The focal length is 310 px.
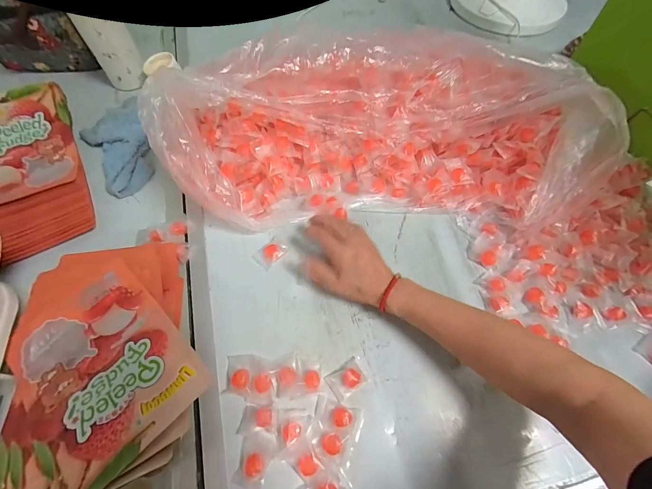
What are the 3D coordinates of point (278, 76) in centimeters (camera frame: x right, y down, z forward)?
(-6.2, -21.9, 40.5)

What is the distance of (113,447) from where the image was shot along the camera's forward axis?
295 mm

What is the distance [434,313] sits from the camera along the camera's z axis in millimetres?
356

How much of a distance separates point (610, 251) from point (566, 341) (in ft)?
0.554

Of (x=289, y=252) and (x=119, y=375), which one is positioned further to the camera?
(x=289, y=252)

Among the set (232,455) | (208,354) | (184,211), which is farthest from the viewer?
(184,211)

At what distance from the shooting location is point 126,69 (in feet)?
2.006

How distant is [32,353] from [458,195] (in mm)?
599

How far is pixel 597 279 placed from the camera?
1.400ft

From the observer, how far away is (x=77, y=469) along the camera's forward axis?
0.288 metres

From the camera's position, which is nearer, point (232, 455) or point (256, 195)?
point (232, 455)

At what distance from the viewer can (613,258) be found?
1.463 feet

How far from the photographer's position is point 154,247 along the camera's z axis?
0.434 metres

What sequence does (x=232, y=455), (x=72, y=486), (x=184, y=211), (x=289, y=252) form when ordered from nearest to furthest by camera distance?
1. (x=72, y=486)
2. (x=232, y=455)
3. (x=289, y=252)
4. (x=184, y=211)

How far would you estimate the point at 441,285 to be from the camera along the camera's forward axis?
441 mm

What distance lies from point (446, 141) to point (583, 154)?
0.185 m

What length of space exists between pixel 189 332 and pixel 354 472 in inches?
10.17

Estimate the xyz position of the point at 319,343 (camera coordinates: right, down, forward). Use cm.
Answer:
(-0.8, 12.8, 40.0)

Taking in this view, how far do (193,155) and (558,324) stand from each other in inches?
20.56

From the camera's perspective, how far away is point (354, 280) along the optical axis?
389 millimetres

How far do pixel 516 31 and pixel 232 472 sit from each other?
1021mm

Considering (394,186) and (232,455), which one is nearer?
(232,455)

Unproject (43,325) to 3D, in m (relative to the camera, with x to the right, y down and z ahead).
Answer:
(-0.341, 0.098, 0.374)
